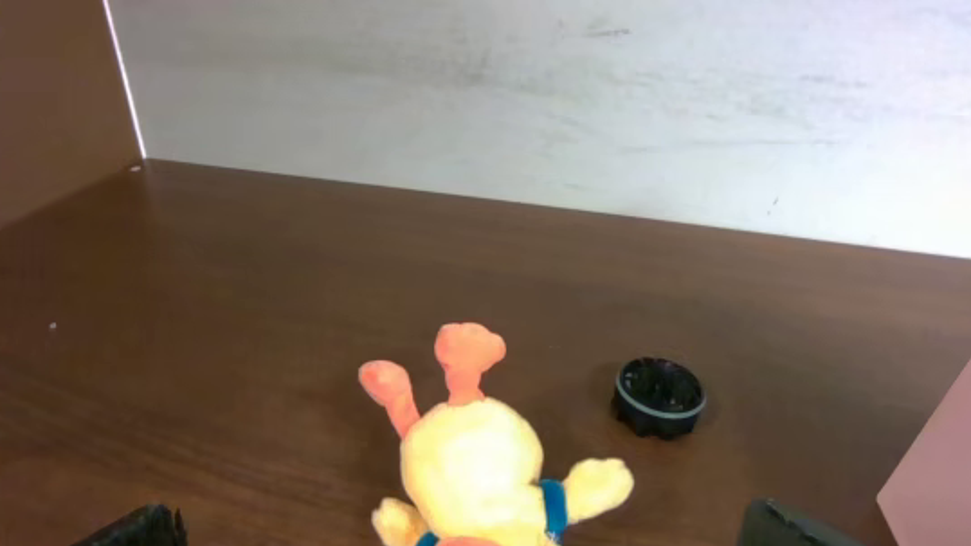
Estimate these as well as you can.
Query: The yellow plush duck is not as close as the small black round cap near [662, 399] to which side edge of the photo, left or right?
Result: right
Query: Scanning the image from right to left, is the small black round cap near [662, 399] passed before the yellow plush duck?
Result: yes
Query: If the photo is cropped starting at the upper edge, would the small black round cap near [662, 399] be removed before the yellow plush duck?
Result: yes
